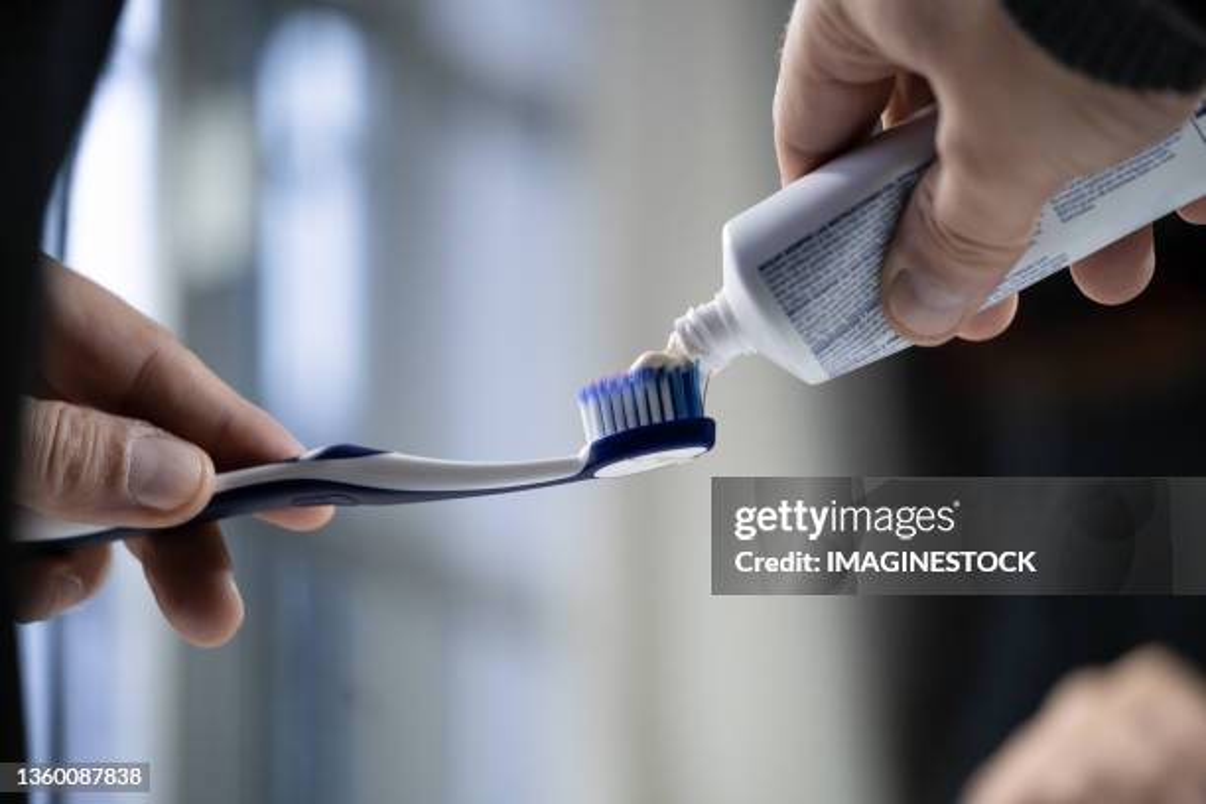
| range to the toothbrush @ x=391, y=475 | 38.5 cm |
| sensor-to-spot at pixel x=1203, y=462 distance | 50.4 cm |
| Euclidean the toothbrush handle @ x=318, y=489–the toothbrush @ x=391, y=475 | 1.9 cm |
